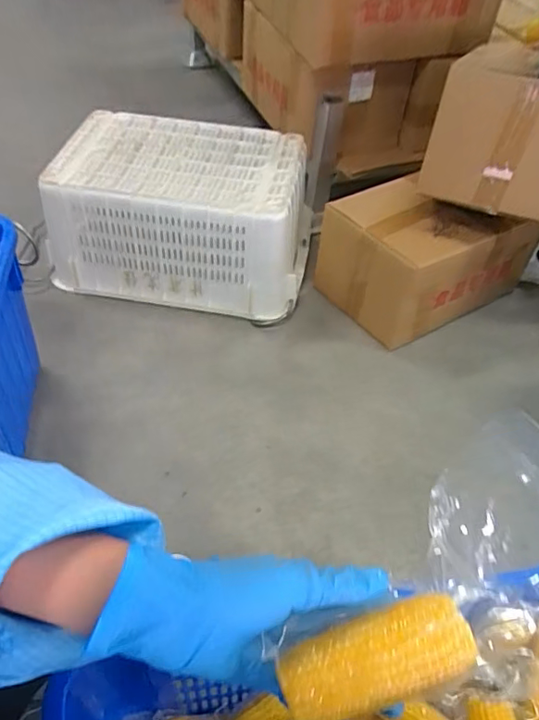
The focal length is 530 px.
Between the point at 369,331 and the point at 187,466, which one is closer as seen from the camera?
the point at 187,466

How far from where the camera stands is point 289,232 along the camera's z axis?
123.6 centimetres

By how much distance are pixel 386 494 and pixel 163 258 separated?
72.6 cm

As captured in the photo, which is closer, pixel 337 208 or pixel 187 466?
pixel 187 466

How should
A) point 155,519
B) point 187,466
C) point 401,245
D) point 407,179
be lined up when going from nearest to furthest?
point 155,519
point 187,466
point 401,245
point 407,179

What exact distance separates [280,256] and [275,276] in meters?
0.044

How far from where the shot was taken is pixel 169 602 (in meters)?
0.235

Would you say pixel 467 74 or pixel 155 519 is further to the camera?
pixel 467 74

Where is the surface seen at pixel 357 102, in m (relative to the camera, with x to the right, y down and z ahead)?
(0.219, -0.614, 1.580)

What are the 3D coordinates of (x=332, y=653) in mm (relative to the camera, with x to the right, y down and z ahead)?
(32, 152, 243)

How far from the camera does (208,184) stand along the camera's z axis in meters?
1.282

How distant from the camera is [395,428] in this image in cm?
109.2

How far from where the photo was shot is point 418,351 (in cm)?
130.7

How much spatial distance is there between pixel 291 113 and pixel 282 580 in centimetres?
155.8

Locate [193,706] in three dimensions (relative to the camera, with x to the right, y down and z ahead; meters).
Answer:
(-0.103, 0.466, 0.608)

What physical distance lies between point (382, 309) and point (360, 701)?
1075 mm

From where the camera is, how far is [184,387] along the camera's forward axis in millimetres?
1152

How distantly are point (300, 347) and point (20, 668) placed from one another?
106.6cm

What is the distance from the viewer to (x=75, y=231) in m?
1.284

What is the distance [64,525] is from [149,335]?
1.039m

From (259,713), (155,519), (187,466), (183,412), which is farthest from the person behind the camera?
(183,412)

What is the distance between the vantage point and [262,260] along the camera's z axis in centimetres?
125.1

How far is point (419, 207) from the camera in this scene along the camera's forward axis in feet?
4.263
